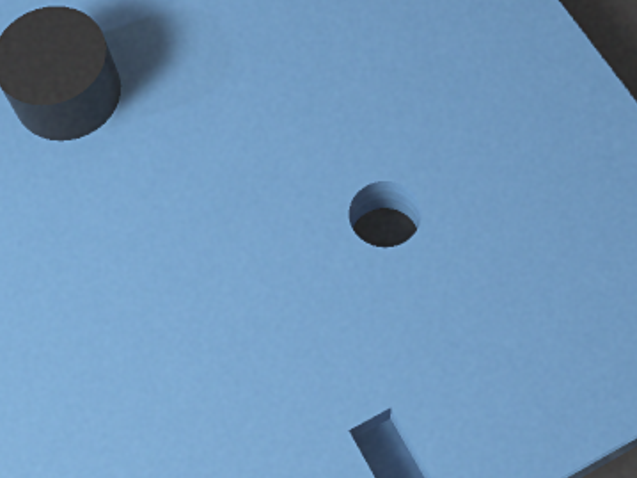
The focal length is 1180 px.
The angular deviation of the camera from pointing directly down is 23 deg.
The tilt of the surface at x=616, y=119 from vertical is 90 deg.
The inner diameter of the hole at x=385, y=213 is 0.6 in.
